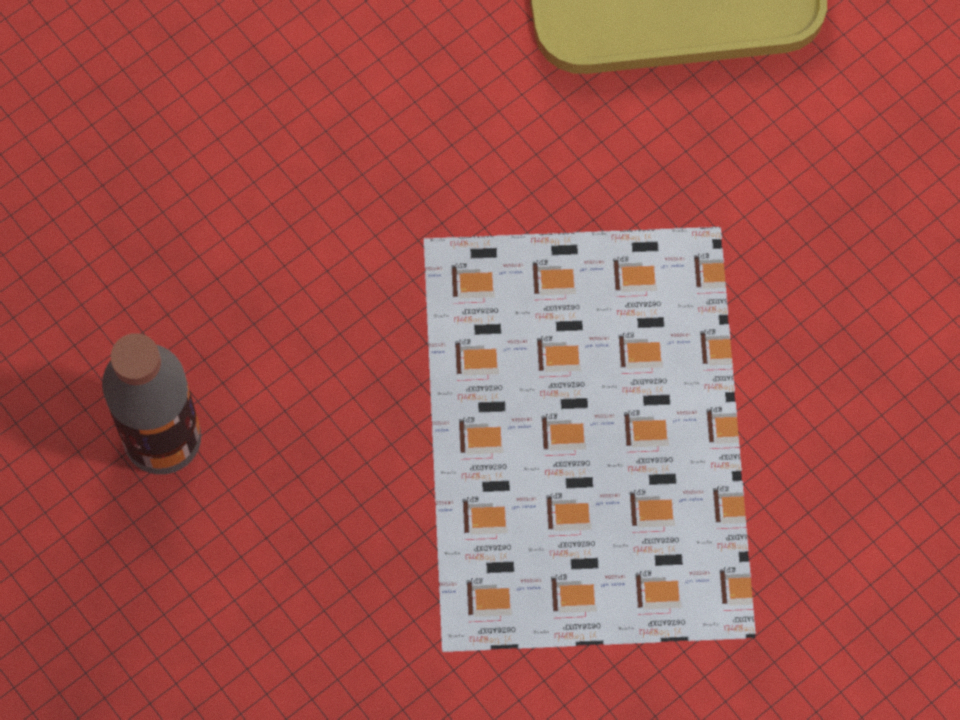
In this photo, does the bottle at pixel (151, 405) lie less than 1 metre from the point the shot was taken from? True or false? -> false
I need the actual distance from the bottle at pixel (151, 405) to the spot at (709, 622), not the on-screen one. I need it in metres. -> About 0.40 metres, straight-line.
In the actual world, the spot at (351, 40) is how far from the spot at (501, 416), in metres? -> Roughly 0.31 metres in a straight line.
